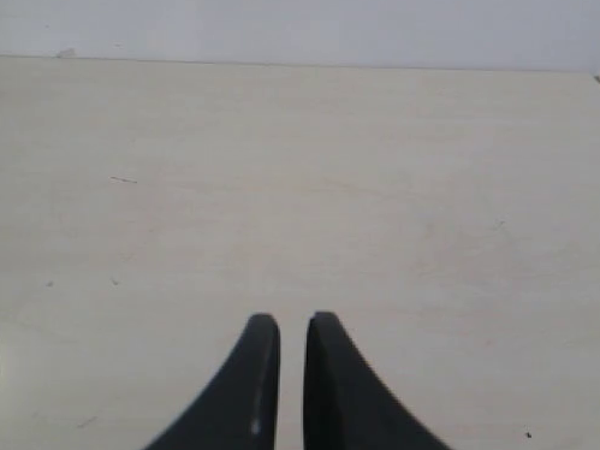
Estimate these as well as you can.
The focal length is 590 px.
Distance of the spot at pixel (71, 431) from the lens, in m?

0.295

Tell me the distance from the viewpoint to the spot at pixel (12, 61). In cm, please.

64.1

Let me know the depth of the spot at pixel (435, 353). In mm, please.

339

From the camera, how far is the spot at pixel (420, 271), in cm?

39.3

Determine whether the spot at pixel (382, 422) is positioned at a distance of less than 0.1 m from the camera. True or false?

true

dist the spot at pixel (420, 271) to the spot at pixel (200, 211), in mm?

165

